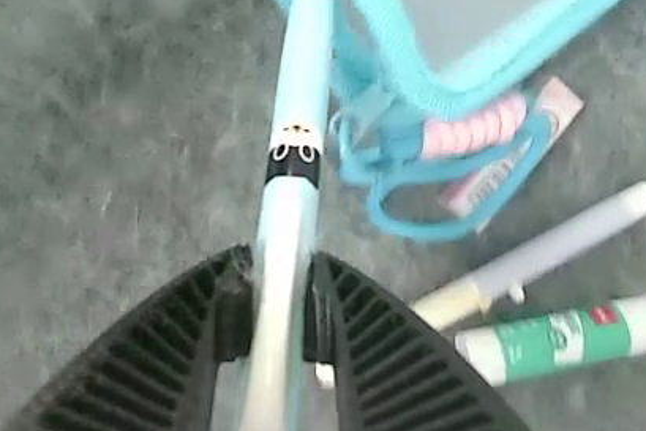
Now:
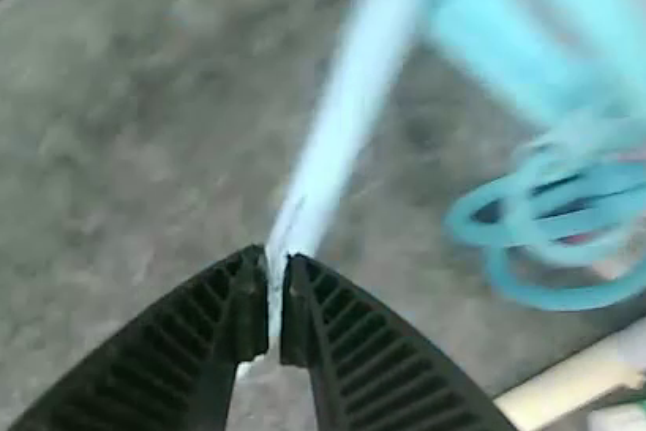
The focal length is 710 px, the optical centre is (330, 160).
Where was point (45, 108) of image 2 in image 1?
[37, 67]
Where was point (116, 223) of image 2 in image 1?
[87, 163]
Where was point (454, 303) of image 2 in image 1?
[352, 241]
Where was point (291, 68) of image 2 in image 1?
[234, 49]
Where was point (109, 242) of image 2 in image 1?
[81, 178]
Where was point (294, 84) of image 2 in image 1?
[236, 62]
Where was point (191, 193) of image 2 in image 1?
[150, 142]
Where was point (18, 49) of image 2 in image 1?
[20, 20]
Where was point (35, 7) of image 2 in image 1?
out of view
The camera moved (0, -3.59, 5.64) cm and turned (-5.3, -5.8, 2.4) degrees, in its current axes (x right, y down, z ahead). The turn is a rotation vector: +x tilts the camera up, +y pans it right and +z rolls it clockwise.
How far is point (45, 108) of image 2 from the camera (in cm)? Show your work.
Same point in image 1: (37, 67)
Lens distortion: small
Corrected for the turn = (37, 67) rotated by (5.3, 5.8, -2.4) degrees = (109, 14)
Disparity in y = 14 - 108 = -94 px
Pixels from centre = 14 - 160 = -146 px
Depth = (focal length × move down - pixels from centre × move ahead) / disparity = (710 × (-3.59) - (-146) × 5.64) / (-94) = (-2548.9 - (-823.44)) / (-94) = -1725.46 / (-94) = 18.4 cm
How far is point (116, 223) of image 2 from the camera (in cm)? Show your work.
Same point in image 1: (87, 163)
Lens distortion: small
Corrected for the turn = (87, 163) rotated by (5.3, 5.8, -2.4) degrees = (163, 106)
Disparity in y = 106 - 223 = -117 px
Pixels from centre = 106 - 160 = -54 px
Depth = (focal length × move down - pixels from centre × move ahead) / disparity = (710 × (-3.59) - (-54) × 5.64) / (-117) = (-2548.9 - (-304.56)) / (-117) = -2244.34 / (-117) = 19.2 cm
